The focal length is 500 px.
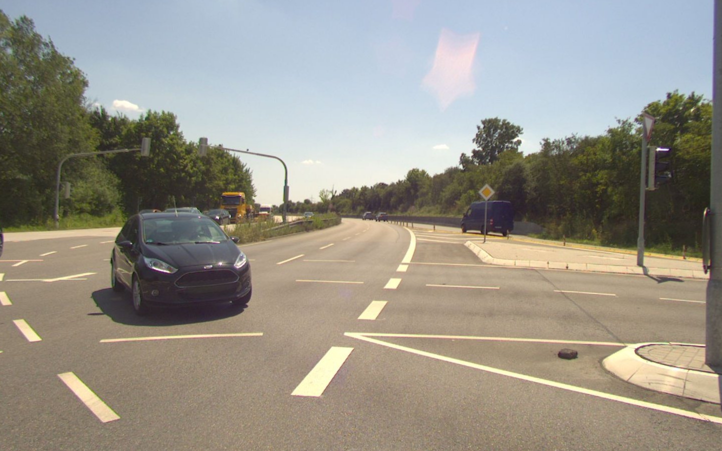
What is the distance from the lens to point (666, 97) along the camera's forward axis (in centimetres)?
3528

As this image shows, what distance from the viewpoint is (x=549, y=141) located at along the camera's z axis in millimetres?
41139

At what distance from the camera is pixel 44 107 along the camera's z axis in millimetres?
35119

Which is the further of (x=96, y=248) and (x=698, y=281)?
(x=96, y=248)

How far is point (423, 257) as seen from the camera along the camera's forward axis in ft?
56.9

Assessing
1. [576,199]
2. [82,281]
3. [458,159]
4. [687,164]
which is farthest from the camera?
[458,159]

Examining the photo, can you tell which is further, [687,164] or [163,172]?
[163,172]

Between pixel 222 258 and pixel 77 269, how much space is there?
21.6ft

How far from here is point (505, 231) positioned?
36.6 m

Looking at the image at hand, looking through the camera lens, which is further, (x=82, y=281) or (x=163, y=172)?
(x=163, y=172)

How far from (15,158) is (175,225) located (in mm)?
36619

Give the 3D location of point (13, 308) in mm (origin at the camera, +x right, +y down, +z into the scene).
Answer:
(-5358, 1241, 7710)

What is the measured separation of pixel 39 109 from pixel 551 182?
38.1 m

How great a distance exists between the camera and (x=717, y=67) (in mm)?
4467

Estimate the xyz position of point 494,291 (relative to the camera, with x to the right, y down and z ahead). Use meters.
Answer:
(2.67, 1.27, 10.03)

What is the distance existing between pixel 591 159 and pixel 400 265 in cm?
2883

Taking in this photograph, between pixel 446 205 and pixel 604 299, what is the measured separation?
58738 mm

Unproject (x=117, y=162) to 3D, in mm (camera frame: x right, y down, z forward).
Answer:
(-26635, -6703, 54184)

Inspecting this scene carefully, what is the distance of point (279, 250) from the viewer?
65.4 feet

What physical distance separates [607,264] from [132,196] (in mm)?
52584

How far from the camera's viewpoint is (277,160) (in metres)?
35.9

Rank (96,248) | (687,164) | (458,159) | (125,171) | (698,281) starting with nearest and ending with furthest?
1. (698,281)
2. (96,248)
3. (687,164)
4. (125,171)
5. (458,159)

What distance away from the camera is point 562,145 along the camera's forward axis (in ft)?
129
